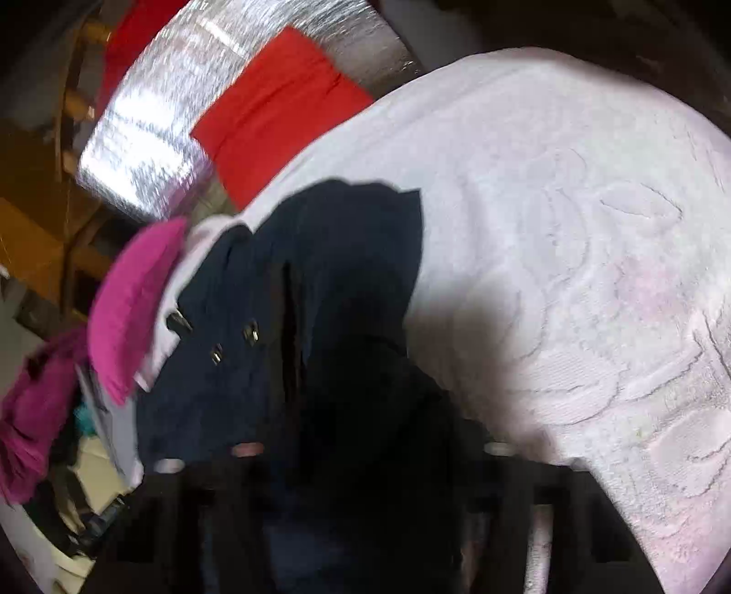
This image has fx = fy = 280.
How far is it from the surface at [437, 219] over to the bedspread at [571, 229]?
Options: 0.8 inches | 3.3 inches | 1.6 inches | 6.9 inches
3.3 inches
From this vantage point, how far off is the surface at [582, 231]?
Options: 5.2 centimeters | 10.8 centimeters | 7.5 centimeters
10.8 centimeters
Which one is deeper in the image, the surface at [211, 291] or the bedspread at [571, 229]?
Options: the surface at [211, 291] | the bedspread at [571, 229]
the surface at [211, 291]
